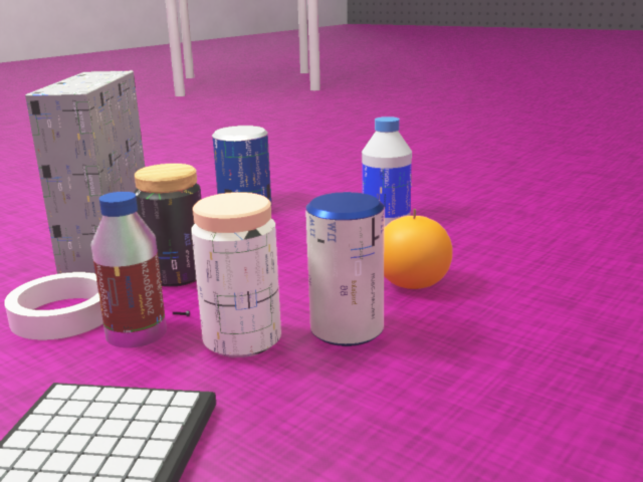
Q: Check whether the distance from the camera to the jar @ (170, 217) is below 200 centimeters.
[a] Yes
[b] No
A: a
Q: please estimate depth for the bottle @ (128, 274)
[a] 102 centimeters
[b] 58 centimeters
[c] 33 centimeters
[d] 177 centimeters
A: b
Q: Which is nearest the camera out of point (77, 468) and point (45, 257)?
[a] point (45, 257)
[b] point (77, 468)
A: b
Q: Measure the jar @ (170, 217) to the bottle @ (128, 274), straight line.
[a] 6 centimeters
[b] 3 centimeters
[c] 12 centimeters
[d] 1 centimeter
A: c
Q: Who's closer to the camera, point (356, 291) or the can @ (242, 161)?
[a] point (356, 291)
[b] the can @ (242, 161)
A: a
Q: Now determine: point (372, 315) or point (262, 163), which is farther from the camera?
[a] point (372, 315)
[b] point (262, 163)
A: b
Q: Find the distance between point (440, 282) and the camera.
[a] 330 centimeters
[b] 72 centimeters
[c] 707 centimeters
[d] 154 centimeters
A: b
